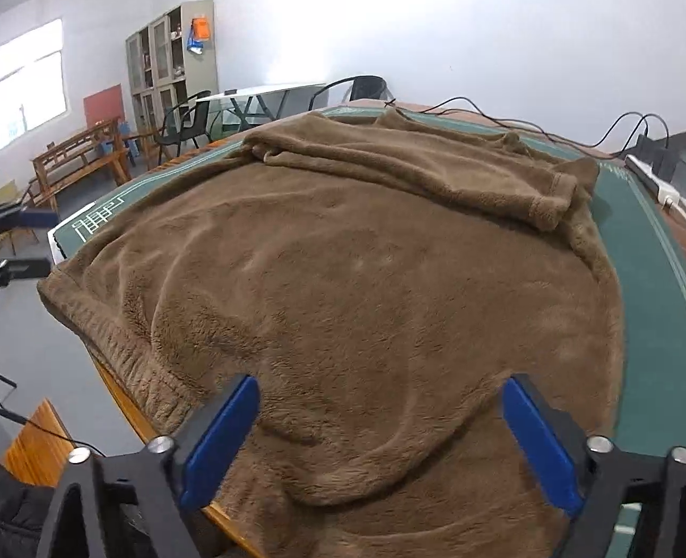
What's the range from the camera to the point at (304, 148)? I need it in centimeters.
about 36.9 cm
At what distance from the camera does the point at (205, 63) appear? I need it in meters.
about 2.595 m
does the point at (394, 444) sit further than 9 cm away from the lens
yes
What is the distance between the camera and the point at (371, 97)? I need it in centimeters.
about 202.4 cm
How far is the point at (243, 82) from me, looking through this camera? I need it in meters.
about 2.662 m
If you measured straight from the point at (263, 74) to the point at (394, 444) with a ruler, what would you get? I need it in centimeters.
about 315.5 cm
